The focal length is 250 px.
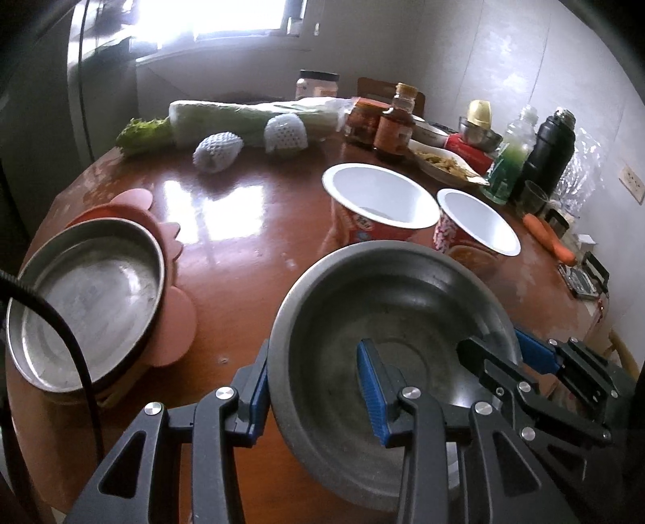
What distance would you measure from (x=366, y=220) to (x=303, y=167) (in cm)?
19.8

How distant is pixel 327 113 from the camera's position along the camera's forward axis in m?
0.34

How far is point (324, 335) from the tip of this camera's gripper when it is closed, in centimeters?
0.8

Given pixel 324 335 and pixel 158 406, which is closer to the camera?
pixel 158 406

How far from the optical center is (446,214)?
0.21m

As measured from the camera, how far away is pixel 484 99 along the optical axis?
693 mm

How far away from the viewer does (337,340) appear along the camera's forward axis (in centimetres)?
14.2

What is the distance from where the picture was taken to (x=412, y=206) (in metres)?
0.23

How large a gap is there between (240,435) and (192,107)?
0.42 meters

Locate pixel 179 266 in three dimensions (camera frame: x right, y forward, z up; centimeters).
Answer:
(-11.8, 18.4, 1.3)

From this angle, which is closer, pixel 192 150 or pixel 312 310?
pixel 312 310

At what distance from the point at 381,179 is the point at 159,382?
10.51 inches

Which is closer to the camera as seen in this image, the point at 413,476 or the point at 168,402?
the point at 413,476

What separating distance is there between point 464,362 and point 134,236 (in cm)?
23.6

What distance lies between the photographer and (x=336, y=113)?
344mm

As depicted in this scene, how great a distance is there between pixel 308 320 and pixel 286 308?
0.051 ft

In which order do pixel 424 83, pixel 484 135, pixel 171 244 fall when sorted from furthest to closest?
pixel 424 83
pixel 484 135
pixel 171 244

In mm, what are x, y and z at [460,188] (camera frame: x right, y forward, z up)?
(264, 389, 177)

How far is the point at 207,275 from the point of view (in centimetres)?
18.3

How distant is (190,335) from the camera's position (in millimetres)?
118

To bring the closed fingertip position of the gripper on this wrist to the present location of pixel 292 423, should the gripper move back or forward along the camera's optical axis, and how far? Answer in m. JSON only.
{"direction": "back", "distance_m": 0.048}

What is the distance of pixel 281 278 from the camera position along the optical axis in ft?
0.63

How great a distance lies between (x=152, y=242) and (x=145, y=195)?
0.06m

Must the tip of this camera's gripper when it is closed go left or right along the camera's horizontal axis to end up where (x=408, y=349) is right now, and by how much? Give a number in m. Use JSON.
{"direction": "right", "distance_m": 0.059}

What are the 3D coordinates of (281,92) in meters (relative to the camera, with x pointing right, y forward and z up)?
(-0.203, 1.030, 1.011)

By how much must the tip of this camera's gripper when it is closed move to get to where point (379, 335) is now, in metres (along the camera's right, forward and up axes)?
(0.038, 0.023, 0.001)

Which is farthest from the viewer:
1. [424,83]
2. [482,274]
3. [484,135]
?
[424,83]
